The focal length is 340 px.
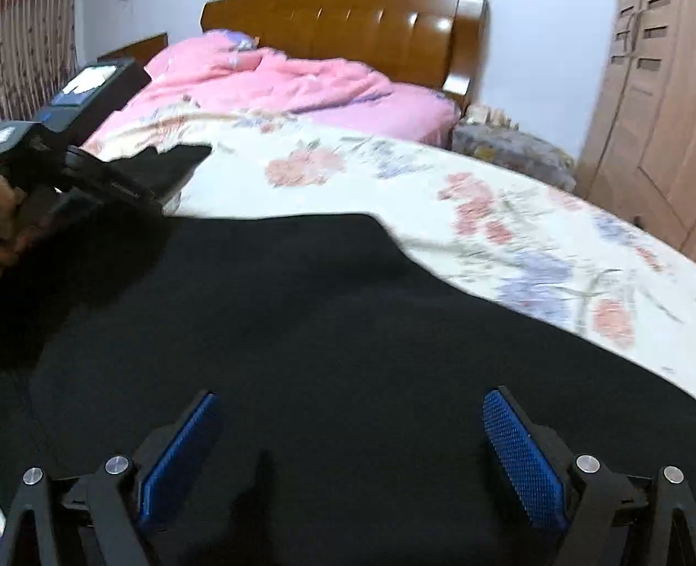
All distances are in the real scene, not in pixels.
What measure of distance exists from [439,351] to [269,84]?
1120mm

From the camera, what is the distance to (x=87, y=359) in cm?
15.9

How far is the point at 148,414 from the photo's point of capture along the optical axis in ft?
0.460

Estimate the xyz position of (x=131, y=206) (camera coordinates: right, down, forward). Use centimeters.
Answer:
(-17.4, -6.4, 23.1)

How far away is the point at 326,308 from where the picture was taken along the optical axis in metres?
0.193

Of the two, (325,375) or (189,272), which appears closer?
(325,375)

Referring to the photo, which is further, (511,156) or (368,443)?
(511,156)

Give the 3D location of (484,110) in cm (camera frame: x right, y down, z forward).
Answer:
(65.5, -84.9, 142.3)

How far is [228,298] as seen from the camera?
0.198 m

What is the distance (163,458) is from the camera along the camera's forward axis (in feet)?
0.225

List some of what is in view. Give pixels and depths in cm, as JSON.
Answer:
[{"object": "floral bedsheet", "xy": [518, 234], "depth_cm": 29.3}, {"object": "pink quilt", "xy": [270, 85], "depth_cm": 96.5}, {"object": "wooden headboard", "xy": [353, 24], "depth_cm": 135.7}]

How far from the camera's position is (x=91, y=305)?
0.619ft

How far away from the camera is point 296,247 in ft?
0.723

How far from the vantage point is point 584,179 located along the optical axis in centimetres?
117.0

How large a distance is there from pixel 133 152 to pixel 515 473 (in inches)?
24.85

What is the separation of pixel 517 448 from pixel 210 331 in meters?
0.161

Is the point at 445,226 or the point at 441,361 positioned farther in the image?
the point at 445,226

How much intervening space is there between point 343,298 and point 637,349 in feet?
0.780
